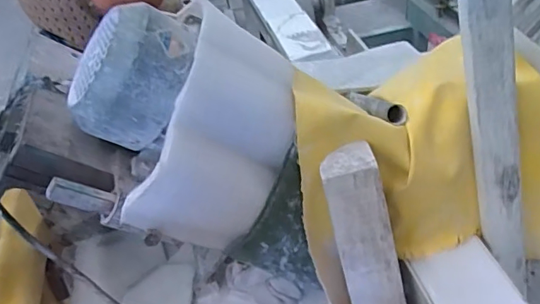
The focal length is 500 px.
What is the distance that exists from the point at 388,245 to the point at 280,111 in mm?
201

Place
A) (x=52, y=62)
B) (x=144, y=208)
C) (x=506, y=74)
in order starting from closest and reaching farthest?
(x=144, y=208)
(x=506, y=74)
(x=52, y=62)

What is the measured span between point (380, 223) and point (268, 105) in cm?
18.6

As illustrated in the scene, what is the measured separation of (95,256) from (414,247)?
0.507m

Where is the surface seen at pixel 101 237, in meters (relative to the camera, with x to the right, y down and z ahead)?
(-0.277, 0.141, 0.835)

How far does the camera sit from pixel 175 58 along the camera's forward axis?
519 millimetres

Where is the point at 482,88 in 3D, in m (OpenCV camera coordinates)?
(0.247, -0.073, 0.565)

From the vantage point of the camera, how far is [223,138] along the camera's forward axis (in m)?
0.537

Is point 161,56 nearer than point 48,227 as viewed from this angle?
Yes

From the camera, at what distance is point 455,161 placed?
0.599 metres

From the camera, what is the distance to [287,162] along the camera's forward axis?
0.571m

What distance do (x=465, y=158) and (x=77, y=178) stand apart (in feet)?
1.487

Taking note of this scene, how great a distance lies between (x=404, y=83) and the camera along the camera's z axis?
2.245ft

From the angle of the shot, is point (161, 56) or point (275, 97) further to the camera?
point (275, 97)

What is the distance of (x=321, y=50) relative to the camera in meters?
1.109

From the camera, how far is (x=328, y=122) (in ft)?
1.887

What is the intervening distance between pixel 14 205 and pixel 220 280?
1.244 ft

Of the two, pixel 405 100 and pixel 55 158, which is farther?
pixel 405 100

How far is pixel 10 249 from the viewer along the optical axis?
0.765 m

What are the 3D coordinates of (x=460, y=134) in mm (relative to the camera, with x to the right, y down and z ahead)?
(236, -22, 602)

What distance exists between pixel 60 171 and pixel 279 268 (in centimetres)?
27.8

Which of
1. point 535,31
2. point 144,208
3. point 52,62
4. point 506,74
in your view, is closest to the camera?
point 144,208

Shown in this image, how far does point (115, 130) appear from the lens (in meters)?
0.525
